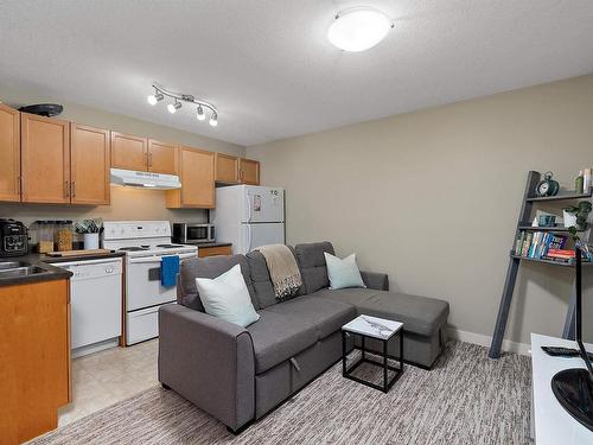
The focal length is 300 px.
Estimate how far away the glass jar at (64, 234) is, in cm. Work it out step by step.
Opposite edges: (64, 220), (64, 251)
True size ≈ 31.8 cm
Apparent size = 251 - 220 = 31 px
Distance = focal length · true size / apparent size = 300 · 31.8 / 31 = 307.7 cm
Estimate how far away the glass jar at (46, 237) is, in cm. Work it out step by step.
Opposite edges: (45, 220), (45, 253)
True size ≈ 33.3 cm
Apparent size = 253 - 220 = 33 px
Distance = focal length · true size / apparent size = 300 · 33.3 / 33 = 302.7 cm
